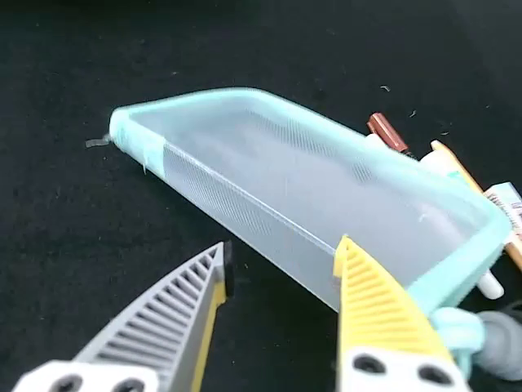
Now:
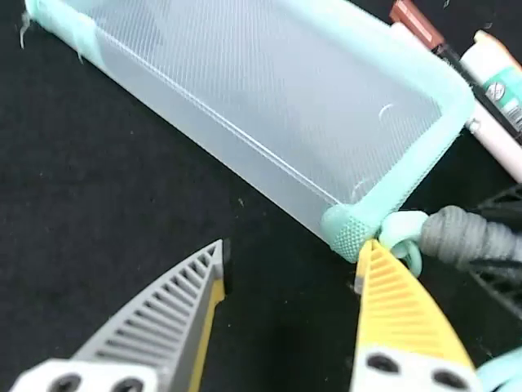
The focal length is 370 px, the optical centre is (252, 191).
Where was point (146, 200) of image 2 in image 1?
[175, 262]
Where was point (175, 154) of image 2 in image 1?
[199, 227]
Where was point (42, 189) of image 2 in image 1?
[98, 249]
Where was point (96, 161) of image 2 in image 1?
[140, 229]
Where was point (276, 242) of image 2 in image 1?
[271, 300]
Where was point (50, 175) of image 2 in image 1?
[106, 238]
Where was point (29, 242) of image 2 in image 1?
[88, 290]
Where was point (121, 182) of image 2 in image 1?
[157, 247]
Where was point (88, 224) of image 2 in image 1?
[131, 278]
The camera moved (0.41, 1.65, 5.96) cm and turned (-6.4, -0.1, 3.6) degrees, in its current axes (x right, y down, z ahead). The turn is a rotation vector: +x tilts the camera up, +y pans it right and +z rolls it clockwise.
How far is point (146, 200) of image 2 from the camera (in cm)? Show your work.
In image 1: (175, 262)
Lens distortion: small
Corrected for the turn = (175, 262) rotated by (6.4, 0.1, -3.6) degrees = (180, 224)
Shift in x = 180 - 146 = 34 px
Pixels from centre = 180 - 252 = -72 px
Depth = (focal length * move right - pixels from centre * move ahead) / shift = (370 * 0.41 - (-72) * 5.96) / 34 = (151.7 - (-429.12)) / 34 = 580.82 / 34 = 17.1 cm
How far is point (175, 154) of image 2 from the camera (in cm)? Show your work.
In image 1: (199, 227)
Lens distortion: small
Corrected for the turn = (199, 227) rotated by (6.4, 0.1, -3.6) degrees = (201, 189)
Shift in y = 189 - 154 = 35 px
Pixels from centre = 189 - 191 = -2 px
Depth = (focal length * move down - pixels from centre * move ahead) / shift = (370 * 1.65 - (-2) * 5.96) / 35 = (610.5 - (-11.92)) / 35 = 622.42 / 35 = 17.8 cm
